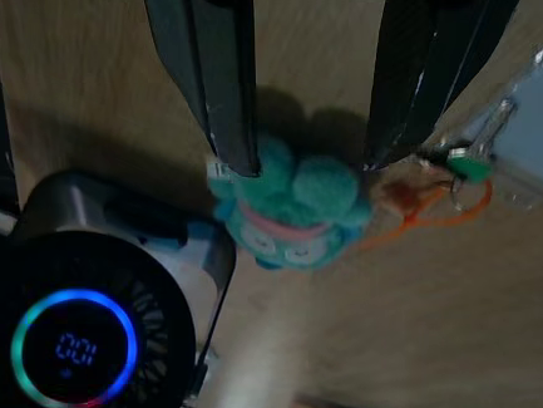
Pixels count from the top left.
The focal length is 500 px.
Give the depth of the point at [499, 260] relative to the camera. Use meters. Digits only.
0.30
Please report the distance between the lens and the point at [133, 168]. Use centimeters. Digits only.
32
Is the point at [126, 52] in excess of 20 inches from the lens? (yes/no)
no
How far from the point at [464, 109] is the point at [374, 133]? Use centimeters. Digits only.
12
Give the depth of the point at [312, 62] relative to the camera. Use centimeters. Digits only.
21
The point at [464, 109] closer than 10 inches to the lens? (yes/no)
yes
